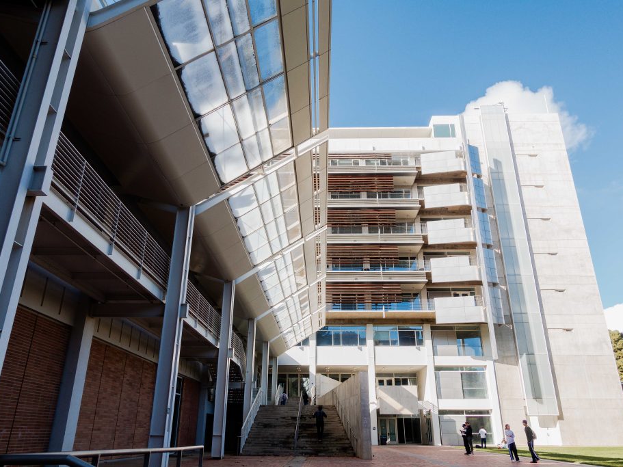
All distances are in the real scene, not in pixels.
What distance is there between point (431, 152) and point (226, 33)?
1427 inches

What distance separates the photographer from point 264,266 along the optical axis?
785 inches

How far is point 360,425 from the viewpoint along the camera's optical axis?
1740 centimetres

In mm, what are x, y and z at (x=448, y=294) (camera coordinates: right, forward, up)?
(11402, 39646, -5045)

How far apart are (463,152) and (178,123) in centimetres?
3642

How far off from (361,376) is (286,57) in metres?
11.8

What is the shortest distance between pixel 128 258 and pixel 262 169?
5149 millimetres

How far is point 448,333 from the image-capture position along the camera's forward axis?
3821 centimetres

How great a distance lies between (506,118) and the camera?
147ft

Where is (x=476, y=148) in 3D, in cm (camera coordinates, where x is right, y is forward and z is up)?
(1437, 4167, 739)

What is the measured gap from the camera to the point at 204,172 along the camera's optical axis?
458 inches

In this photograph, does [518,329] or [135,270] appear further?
[518,329]

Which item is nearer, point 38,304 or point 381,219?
point 38,304

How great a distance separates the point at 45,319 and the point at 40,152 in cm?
606

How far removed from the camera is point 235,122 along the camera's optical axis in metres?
11.4

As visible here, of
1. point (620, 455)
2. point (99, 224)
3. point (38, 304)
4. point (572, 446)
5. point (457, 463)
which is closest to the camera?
point (99, 224)

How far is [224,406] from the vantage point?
17425 millimetres

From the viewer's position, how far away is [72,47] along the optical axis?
665 cm

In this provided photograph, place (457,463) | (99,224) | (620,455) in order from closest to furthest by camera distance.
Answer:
(99,224) → (457,463) → (620,455)

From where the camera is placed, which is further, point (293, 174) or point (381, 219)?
point (381, 219)

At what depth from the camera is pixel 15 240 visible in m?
5.79

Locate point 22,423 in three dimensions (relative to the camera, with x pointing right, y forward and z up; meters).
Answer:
(-6.03, 9.98, -3.96)

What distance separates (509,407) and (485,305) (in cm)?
757
